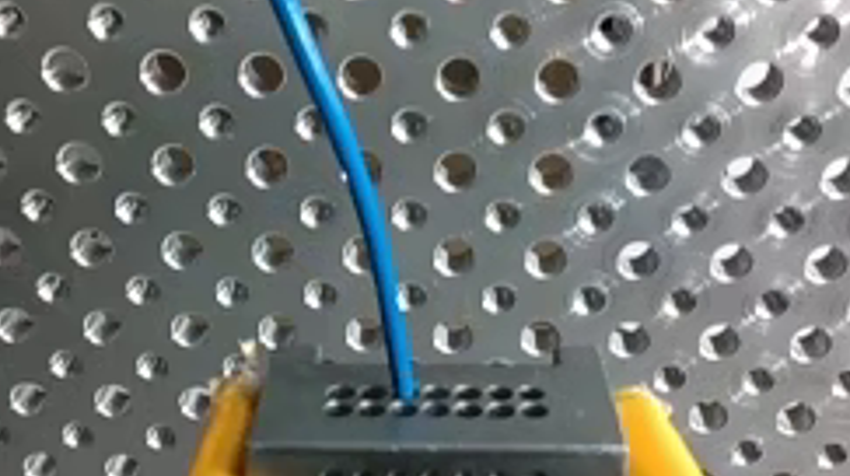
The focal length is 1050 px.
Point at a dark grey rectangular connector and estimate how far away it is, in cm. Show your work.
Location: (487, 453)
Edge pixels: (250, 437), (620, 437)
Size in pixels = 620 - 250 = 370 px
Real size ≈ 4.0 cm
Distance = focal length · real size / size in pixels = 1050 · 4.0 / 370 = 11.4 cm
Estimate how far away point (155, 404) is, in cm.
25.1
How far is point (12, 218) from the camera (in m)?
0.230
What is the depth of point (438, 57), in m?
0.211
